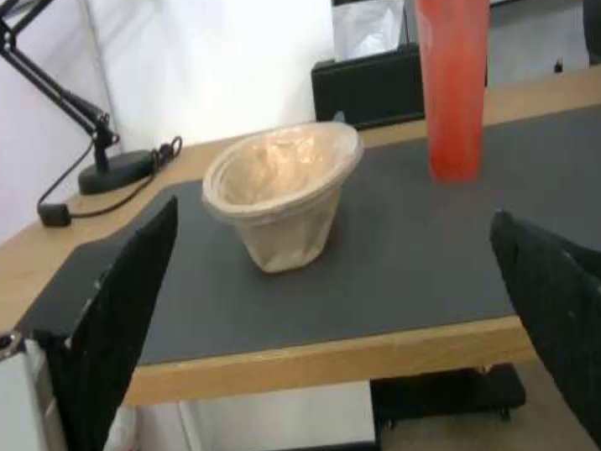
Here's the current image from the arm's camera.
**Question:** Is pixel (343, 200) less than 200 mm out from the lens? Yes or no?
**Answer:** no

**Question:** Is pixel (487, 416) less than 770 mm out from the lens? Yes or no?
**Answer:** no

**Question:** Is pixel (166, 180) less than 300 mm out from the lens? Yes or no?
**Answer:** no

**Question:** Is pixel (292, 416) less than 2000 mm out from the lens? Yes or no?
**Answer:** yes

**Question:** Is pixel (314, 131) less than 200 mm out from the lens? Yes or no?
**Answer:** no

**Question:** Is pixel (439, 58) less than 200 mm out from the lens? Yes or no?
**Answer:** no

